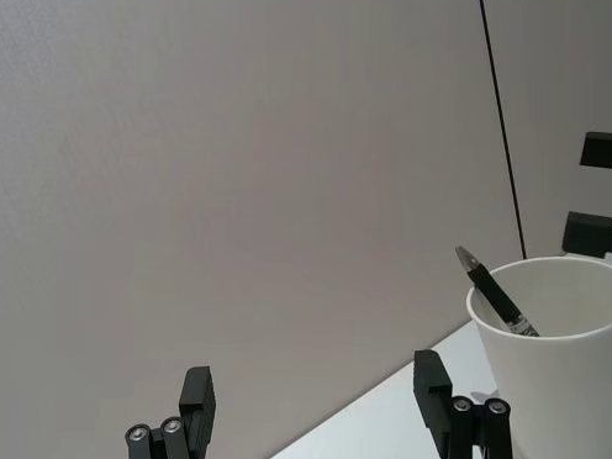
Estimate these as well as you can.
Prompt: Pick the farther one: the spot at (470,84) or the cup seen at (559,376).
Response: The spot at (470,84)

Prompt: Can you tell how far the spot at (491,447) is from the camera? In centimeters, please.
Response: ~14.4 cm

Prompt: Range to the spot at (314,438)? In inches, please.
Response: ~15.3 in

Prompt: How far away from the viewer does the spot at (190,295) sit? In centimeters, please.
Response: ~33.4 cm

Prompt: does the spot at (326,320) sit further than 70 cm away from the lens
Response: No

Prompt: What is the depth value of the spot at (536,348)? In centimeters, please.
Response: ~25.3 cm

